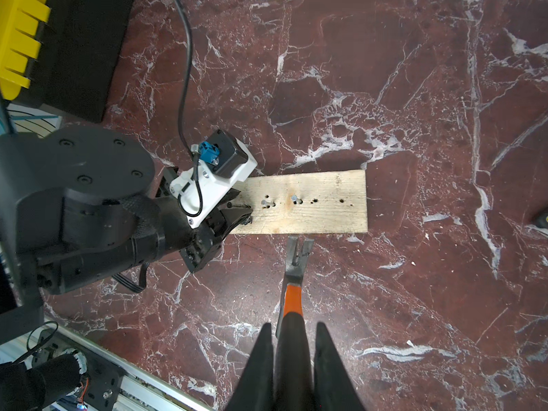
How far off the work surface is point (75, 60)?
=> approximately 7 cm
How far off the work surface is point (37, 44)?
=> approximately 13 cm
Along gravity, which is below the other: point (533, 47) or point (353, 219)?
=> point (533, 47)
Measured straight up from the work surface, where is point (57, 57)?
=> approximately 10 cm
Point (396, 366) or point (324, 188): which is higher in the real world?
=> point (324, 188)
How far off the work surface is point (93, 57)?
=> approximately 5 cm
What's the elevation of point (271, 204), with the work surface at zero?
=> approximately 4 cm
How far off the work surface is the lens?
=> approximately 36 cm
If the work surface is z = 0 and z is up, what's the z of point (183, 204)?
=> approximately 15 cm
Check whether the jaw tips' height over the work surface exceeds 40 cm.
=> no
